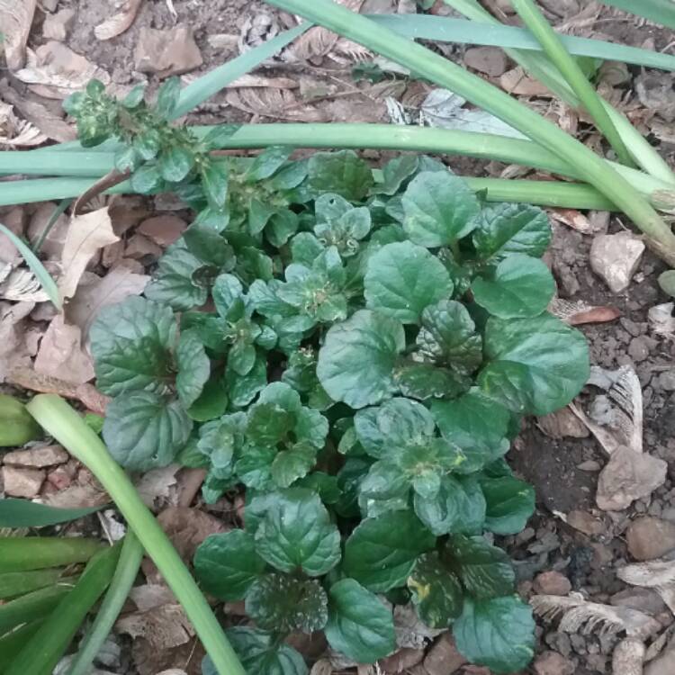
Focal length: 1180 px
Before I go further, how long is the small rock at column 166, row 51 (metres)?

It's about 0.031 metres long.

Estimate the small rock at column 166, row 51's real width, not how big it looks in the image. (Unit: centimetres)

2.2 centimetres

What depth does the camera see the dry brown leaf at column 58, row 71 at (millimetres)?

Estimated at 557 millimetres.

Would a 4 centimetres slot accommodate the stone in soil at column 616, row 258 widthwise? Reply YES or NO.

YES

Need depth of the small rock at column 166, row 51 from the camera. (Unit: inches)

It's roughly 22.0 inches from the lens.

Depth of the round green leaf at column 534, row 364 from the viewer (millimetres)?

453 millimetres, roughly.

